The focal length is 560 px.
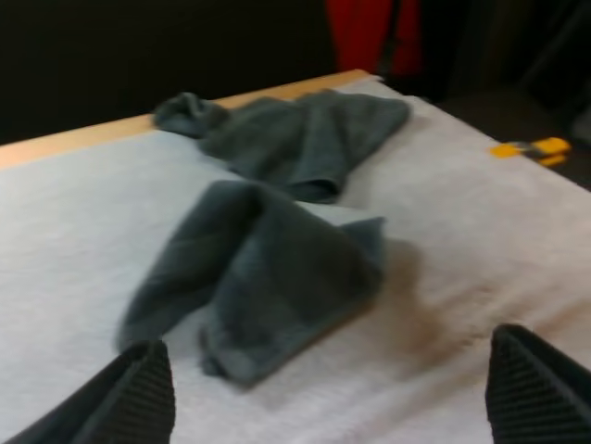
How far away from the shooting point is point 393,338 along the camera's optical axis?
0.49 meters

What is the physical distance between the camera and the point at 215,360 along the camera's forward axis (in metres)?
0.47

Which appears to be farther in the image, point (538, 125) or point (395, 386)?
point (538, 125)

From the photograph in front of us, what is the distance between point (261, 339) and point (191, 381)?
0.217ft

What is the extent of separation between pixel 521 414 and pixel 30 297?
51.2 cm

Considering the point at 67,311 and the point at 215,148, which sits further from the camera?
the point at 215,148

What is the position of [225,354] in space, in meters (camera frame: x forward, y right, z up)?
(0.468, -0.058, -0.110)

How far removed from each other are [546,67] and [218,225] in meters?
1.01

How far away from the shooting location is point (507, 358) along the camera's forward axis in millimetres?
91

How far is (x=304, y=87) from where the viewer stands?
92.2 centimetres

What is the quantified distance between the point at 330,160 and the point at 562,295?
293mm

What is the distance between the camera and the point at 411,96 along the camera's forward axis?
0.92 metres

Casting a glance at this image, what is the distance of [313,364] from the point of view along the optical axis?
0.47 metres

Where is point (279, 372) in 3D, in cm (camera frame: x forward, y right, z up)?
(46.0, -1.3, -12.3)

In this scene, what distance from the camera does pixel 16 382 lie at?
442mm

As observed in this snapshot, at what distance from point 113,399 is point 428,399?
15.98 inches

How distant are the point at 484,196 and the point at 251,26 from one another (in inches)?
17.82

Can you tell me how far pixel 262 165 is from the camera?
0.67 metres

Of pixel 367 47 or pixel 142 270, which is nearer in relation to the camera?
pixel 142 270

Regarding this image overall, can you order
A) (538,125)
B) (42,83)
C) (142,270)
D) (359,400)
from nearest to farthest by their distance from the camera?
1. (359,400)
2. (142,270)
3. (42,83)
4. (538,125)

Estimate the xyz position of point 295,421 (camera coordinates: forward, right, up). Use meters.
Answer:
(0.424, 0.000, -0.150)

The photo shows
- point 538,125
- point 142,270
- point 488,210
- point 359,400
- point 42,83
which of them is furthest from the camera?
point 538,125

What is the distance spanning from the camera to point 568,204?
68.6 cm
